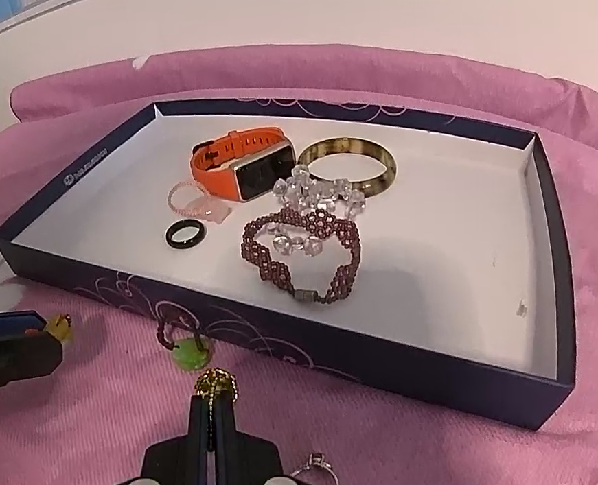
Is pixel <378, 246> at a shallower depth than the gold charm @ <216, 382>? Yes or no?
no
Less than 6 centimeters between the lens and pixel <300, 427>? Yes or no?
no
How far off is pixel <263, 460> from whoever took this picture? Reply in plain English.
Depth: 8.5 centimeters.
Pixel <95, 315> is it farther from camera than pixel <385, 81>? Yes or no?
no
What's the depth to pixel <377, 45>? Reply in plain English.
Its depth is about 34.4 centimeters.
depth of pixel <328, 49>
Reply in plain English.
I'd estimate 35.2 centimeters.
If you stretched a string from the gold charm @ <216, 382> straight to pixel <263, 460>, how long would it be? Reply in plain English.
Close to 3.9 centimeters.
